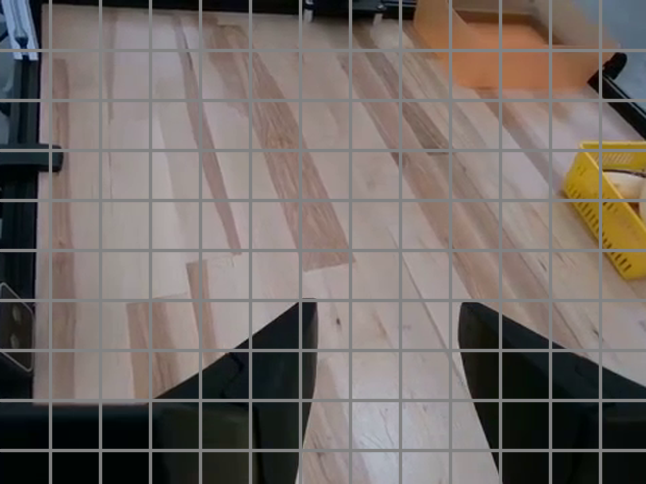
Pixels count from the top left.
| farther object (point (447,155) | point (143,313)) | point (447,155) |
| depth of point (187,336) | 30.7 centimeters |
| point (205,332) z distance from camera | 31.1 centimeters |
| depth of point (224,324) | 31.7 centimeters |
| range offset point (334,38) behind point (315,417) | 30.0 centimeters |
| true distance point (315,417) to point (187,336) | 10.4 centimeters |
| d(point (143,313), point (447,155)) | 34.8 centimeters |
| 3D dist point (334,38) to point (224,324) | 43.9 centimeters |
